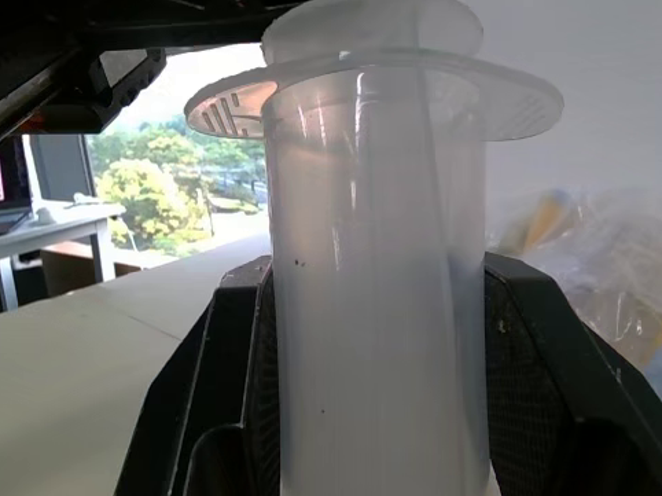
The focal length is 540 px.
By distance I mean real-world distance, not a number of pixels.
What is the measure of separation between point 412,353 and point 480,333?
11 millimetres

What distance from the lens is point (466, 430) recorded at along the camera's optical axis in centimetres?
7.9

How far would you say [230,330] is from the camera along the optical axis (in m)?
0.073

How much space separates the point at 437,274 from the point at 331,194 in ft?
0.061

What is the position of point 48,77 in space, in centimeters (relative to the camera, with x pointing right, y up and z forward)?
(-5.3, 3.2, 9.9)

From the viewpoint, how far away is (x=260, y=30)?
91 millimetres

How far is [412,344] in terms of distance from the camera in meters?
0.076

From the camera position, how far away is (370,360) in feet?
0.251

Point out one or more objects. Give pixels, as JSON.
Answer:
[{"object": "large clear plastic syringe", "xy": [377, 264]}]

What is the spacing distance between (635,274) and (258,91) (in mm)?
365

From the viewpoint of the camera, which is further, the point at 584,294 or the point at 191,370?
the point at 584,294

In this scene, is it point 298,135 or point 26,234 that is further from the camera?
point 26,234

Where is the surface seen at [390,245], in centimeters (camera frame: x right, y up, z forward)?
(0.8, 0.0, 7.6)

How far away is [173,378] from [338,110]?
4.2 cm

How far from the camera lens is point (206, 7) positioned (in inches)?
3.57

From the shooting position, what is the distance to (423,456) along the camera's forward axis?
77mm

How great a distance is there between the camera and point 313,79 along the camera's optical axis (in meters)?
0.077
